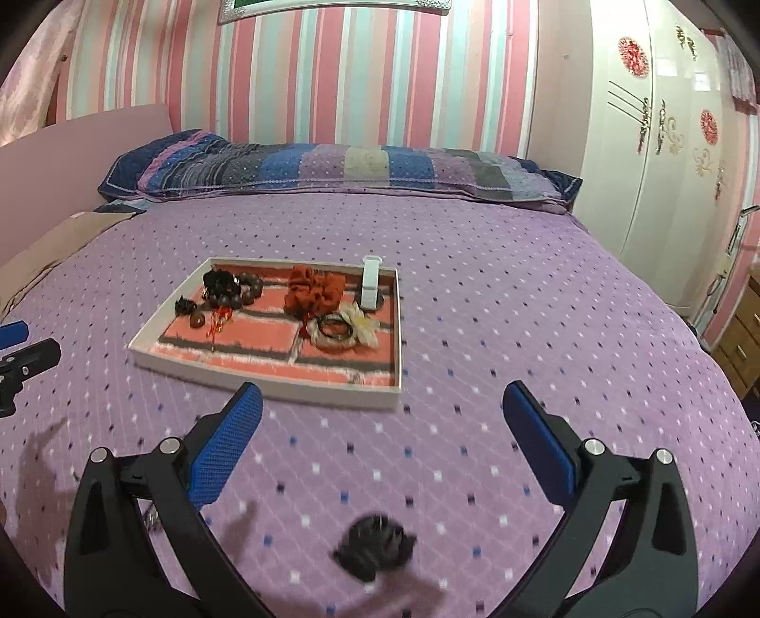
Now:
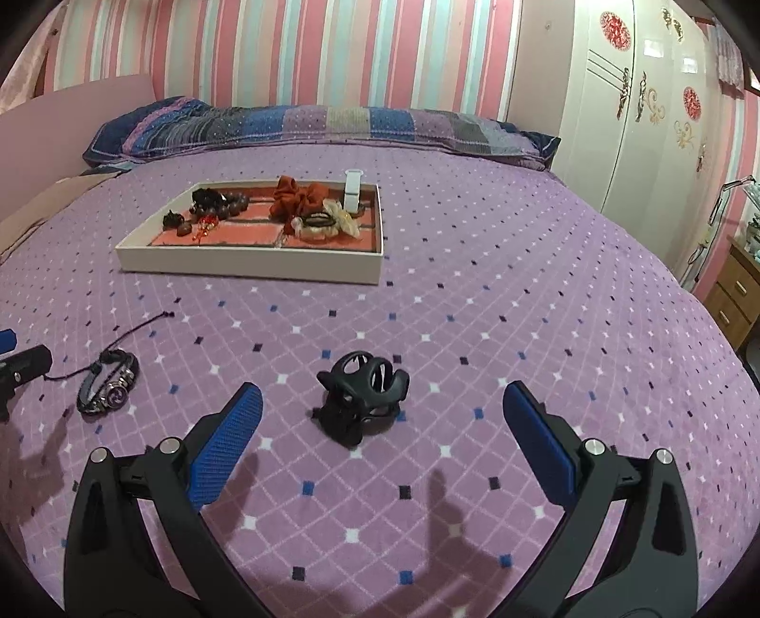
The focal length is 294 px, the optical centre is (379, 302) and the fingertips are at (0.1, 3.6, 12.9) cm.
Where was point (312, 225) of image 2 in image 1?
[329, 332]
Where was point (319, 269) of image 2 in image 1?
[336, 397]
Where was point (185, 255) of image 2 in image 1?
[200, 371]
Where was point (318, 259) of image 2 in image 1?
[335, 391]
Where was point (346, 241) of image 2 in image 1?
[364, 352]
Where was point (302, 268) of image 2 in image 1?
[319, 395]
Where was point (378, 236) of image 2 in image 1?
[397, 343]
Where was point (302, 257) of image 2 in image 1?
[319, 390]
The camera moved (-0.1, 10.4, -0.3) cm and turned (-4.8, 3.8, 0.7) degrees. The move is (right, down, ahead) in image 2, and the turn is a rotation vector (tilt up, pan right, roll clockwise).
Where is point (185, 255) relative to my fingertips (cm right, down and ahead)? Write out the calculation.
Same point in image 1: (200, 371)
Lens distortion: too large to triangulate
Depth by eye ≈ 26.0 cm
Right of the camera ≈ -20.6 cm
Down from the camera ≈ -5.0 cm
Offset = (right, down, depth) - fingertips = (-20.6, -5.0, 26.0) - (0.1, 3.6, 12.9) = (-20.7, -8.6, 13.1) cm
Would closing now pinch that exact spot? no
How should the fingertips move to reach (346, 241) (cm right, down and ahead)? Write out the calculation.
Same point in image 1: (364, 352)
Lens distortion: small
With the camera's turn undone = (364, 352) rotated by (4.8, -3.8, -0.7) degrees = (345, 327)
Shift in y = 327 - 241 = 86 px
Pixels from centre = 327 - 302 = 25 px
Depth = (focal length * move down - pixels from centre * move ahead) / shift = (294 * 10.4 - 25 * (-0.3)) / 86 = (3057.6 - (-7.5)) / 86 = 3065.1 / 86 = 35.6 cm
Right of the camera = (x - centre x) * depth / focal length = (346 - 379) * 35.6 / 294 = -4.0 cm
Down from the camera = (y - centre y) * depth / focal length = (241 - 302) * 35.6 / 294 = -7.4 cm
Offset = (right, down, depth) - fingertips = (-4.0, -7.4, 35.6) - (0.1, 3.6, 12.9) = (-4.1, -11.0, 22.7) cm
Would closing now pinch that exact spot? no
